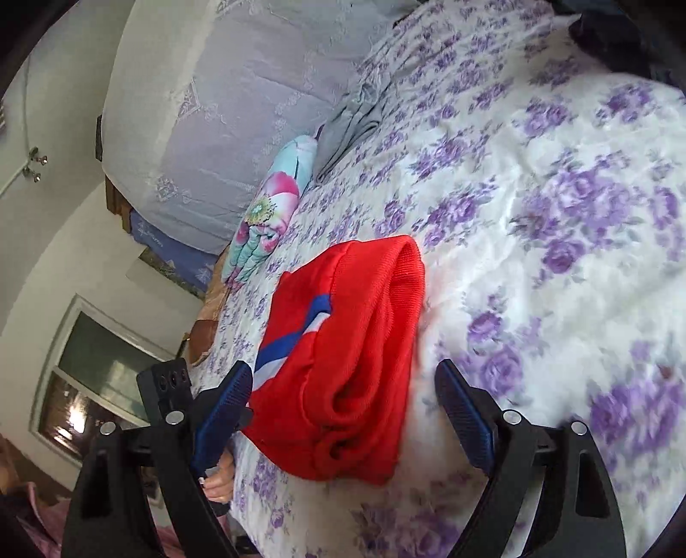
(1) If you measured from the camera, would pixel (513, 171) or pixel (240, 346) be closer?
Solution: Pixel (513, 171).
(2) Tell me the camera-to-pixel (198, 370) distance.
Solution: 866 mm.
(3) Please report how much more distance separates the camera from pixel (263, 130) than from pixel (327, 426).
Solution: 662 mm.
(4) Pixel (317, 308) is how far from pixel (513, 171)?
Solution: 148 mm.
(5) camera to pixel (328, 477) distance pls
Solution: 123 mm.
